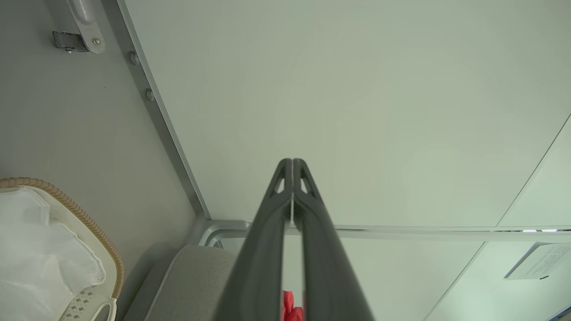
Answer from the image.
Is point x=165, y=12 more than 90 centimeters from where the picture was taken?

no

